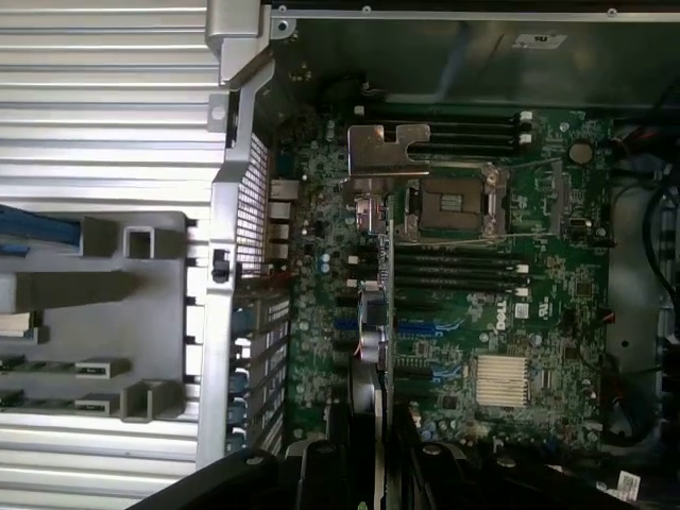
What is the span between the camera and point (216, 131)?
264 mm

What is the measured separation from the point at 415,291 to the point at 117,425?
0.328m

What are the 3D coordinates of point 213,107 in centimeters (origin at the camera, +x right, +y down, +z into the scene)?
(-8.0, -9.7, 26.5)

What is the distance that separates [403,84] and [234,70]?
0.164m

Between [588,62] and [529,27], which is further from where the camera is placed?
[588,62]

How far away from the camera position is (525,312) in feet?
1.235

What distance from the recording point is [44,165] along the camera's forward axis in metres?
0.438

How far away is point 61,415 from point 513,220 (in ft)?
1.609

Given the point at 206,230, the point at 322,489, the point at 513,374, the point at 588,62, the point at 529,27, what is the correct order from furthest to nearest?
the point at 206,230
the point at 513,374
the point at 588,62
the point at 529,27
the point at 322,489

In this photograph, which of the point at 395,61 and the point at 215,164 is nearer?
the point at 395,61

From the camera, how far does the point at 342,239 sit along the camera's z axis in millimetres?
388

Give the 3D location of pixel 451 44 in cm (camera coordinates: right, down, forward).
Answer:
(7.7, -14.8, 28.4)

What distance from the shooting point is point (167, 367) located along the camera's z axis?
1.357 feet

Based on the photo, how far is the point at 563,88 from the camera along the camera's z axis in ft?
1.128

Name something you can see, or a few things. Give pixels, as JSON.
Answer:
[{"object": "silver bracket", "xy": [387, 149]}]

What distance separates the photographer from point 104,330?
418 mm

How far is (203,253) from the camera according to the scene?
0.419 metres

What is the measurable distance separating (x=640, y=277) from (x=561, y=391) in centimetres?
12.3
